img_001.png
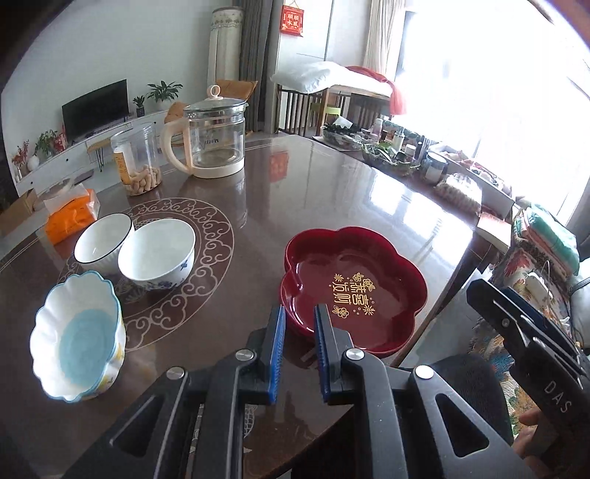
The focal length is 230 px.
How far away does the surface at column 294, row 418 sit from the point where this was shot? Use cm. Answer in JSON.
{"result_cm": 18.3}
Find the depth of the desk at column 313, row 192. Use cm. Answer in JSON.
{"result_cm": 48.9}
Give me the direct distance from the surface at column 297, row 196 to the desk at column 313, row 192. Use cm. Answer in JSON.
{"result_cm": 4.6}
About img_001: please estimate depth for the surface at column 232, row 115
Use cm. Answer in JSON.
{"result_cm": 42.3}
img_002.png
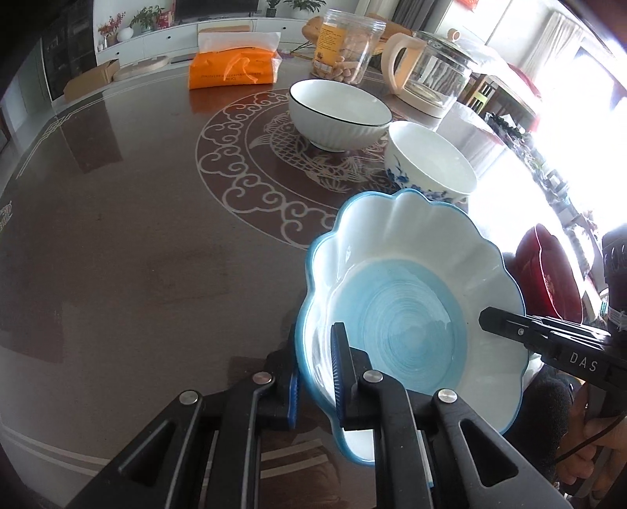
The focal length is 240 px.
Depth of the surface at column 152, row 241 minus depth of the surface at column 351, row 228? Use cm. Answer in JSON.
{"result_cm": 2.8}
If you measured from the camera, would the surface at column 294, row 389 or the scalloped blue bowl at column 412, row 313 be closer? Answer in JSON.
{"result": "surface at column 294, row 389"}
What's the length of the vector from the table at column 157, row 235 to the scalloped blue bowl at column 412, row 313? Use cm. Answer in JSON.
{"result_cm": 20.6}
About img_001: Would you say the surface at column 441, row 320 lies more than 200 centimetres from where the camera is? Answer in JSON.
{"result": false}
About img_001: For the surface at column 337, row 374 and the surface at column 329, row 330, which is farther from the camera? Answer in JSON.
{"result": "surface at column 329, row 330"}
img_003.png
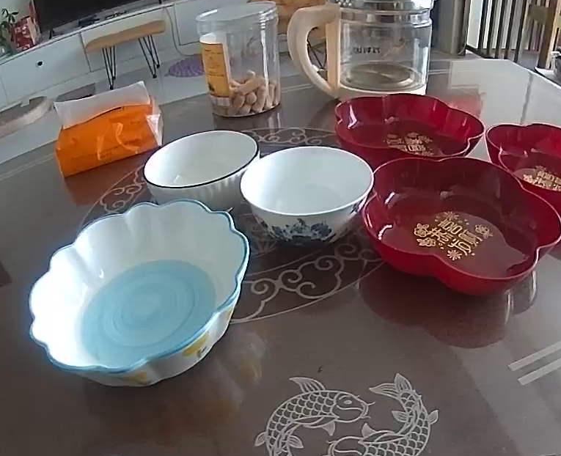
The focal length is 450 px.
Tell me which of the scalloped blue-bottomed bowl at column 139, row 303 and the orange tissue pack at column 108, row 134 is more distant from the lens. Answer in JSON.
{"result": "orange tissue pack"}
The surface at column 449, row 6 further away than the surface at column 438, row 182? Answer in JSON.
{"result": true}
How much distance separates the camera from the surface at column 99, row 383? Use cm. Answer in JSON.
{"result_cm": 28.7}
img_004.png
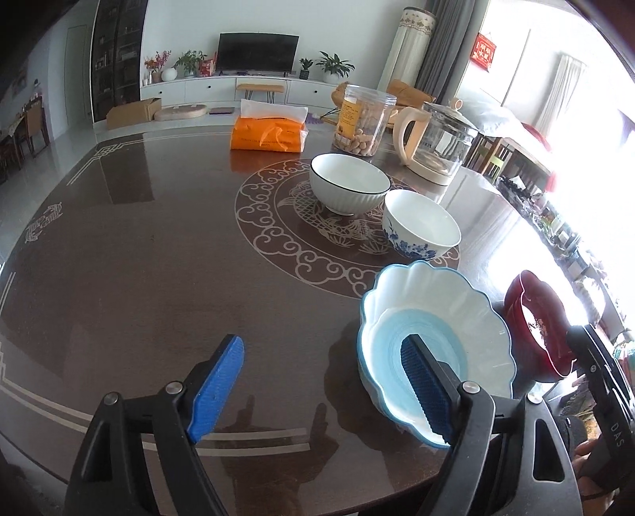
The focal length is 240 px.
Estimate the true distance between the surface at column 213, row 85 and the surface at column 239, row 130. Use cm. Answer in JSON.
{"result_cm": 248.5}
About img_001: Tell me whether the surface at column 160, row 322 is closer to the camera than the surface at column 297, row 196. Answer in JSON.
{"result": true}
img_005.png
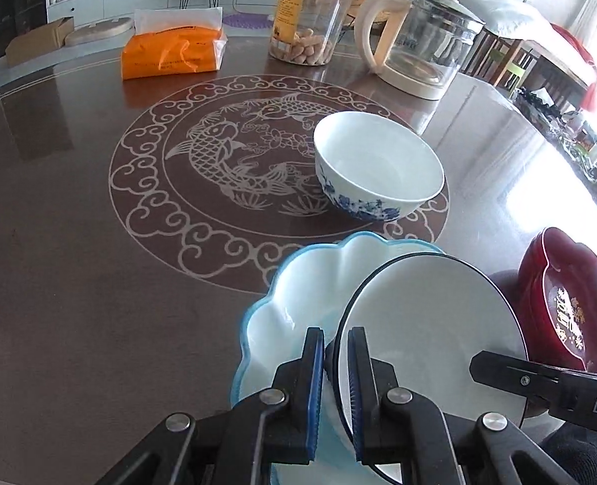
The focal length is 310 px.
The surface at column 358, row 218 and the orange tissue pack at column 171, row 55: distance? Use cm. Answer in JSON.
{"result_cm": 34.3}
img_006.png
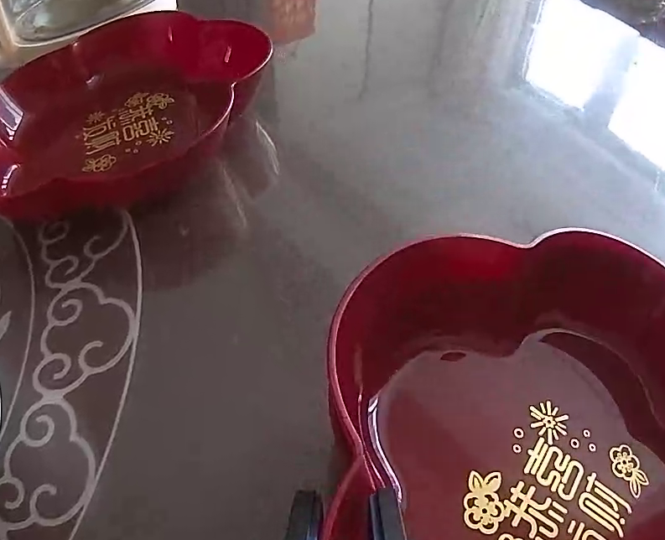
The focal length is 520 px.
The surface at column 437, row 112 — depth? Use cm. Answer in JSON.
{"result_cm": 29.4}
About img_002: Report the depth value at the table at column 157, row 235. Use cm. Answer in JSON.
{"result_cm": 16.5}
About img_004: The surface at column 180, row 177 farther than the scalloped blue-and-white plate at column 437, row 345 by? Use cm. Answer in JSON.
{"result_cm": 10.6}
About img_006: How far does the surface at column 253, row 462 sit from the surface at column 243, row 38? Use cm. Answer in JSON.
{"result_cm": 23.4}
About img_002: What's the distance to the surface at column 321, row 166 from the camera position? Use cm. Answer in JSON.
{"result_cm": 23.7}
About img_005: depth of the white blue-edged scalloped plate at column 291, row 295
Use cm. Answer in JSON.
{"result_cm": 16.9}
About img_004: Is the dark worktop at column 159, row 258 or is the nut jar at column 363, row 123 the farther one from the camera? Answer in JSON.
{"result": "nut jar"}
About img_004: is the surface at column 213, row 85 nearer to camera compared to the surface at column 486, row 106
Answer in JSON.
{"result": false}
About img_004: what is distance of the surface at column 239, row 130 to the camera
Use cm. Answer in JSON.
{"result_cm": 38.7}
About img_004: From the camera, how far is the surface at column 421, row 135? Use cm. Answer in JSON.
{"result_cm": 46.6}
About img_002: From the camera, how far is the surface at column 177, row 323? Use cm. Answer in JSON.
{"result_cm": 14.3}
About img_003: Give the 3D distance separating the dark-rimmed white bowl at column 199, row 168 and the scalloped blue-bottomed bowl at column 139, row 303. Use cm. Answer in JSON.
{"result_cm": 17.1}
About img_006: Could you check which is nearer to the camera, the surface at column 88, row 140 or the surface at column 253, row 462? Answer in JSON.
{"result": "surface at column 253, row 462"}
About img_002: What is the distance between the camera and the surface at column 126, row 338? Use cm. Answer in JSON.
{"result_cm": 12.8}
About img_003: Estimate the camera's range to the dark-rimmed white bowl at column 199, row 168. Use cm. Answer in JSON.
{"result_cm": 47.1}
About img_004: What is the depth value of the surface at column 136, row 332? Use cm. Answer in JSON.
{"result_cm": 17.5}
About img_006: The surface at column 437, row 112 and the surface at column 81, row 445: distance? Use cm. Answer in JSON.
{"result_cm": 25.4}
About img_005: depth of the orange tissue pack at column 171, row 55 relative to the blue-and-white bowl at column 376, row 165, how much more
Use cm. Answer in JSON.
{"result_cm": 6.9}
